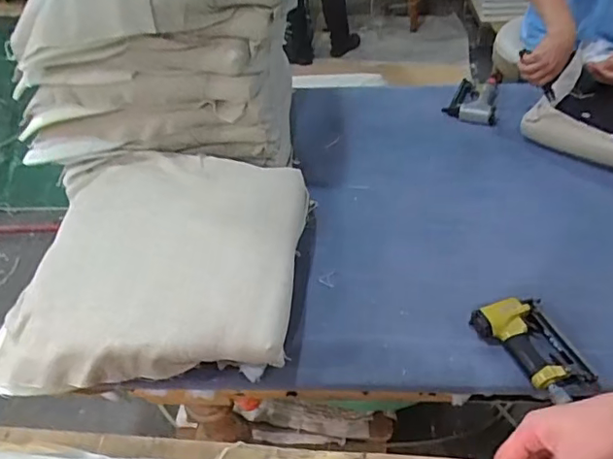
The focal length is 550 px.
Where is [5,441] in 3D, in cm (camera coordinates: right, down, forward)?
(-33.6, 23.7, 62.1)

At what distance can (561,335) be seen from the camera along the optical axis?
99.5cm

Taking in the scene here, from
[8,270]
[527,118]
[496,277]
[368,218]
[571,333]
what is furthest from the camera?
[8,270]

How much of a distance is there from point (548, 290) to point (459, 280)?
17.6 cm

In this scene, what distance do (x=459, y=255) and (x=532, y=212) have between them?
223 mm

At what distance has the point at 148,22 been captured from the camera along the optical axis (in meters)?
1.123

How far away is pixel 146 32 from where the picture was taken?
3.739 ft

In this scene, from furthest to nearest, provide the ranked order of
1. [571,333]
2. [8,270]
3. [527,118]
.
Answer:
[8,270], [527,118], [571,333]

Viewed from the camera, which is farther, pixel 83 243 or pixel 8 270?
pixel 8 270

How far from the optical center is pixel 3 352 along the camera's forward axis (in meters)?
1.034

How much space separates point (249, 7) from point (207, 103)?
232 mm

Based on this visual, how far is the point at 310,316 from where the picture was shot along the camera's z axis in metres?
1.101

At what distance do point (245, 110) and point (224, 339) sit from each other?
0.573 m

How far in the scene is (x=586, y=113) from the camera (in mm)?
1425

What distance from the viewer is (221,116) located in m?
1.277

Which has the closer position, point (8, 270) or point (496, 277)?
point (496, 277)

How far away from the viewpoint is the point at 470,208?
4.172 ft

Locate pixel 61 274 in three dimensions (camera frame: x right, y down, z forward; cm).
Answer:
(-45.6, 8.3, 103.4)

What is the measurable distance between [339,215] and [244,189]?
0.242 metres

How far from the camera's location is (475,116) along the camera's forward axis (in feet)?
5.050

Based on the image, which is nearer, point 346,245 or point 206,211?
point 206,211

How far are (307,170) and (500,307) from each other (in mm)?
646

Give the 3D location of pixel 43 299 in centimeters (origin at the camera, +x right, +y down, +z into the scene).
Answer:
(-47.2, 12.6, 99.7)
